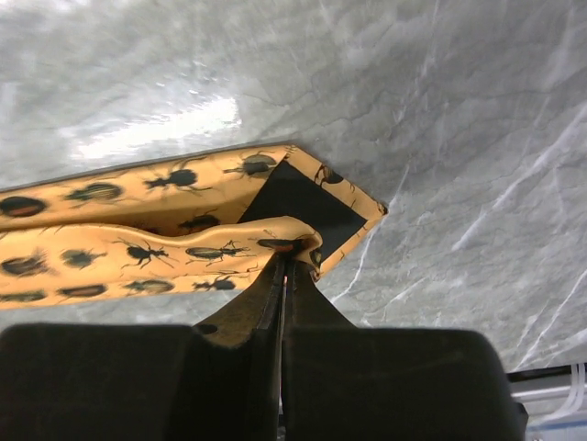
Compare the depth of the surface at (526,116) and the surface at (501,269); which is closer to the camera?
the surface at (526,116)
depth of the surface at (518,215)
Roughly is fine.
17 cm
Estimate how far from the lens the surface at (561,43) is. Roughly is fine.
12 cm
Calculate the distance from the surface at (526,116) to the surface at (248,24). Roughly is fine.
11 cm
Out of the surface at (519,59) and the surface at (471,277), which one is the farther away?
the surface at (471,277)
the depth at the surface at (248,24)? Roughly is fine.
12 cm
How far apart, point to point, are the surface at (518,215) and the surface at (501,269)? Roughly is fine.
4 cm
